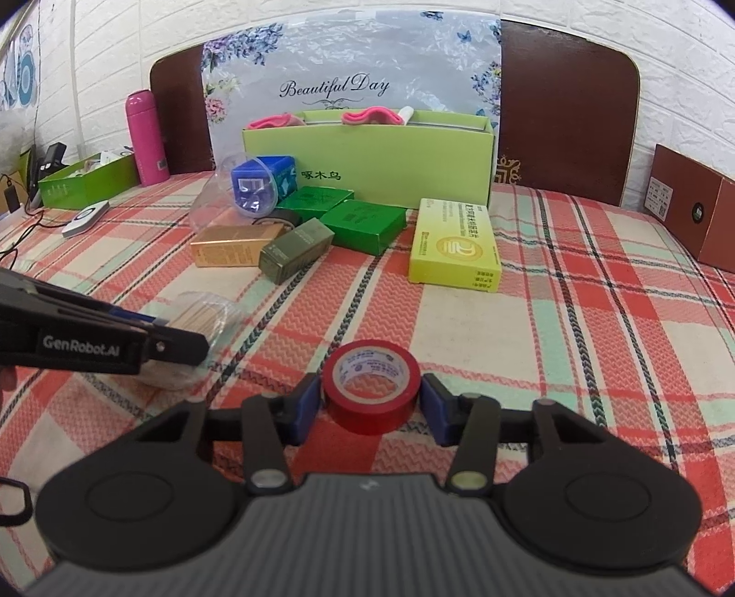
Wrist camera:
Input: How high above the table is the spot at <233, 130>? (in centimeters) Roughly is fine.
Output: 7
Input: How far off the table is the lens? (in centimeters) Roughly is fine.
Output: 14
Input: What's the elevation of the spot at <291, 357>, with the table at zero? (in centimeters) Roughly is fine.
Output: 0
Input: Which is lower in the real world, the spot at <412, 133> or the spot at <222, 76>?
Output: spot at <412, 133>
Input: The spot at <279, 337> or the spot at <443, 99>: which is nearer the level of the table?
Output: spot at <279, 337>
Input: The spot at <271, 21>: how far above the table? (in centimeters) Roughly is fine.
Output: 26
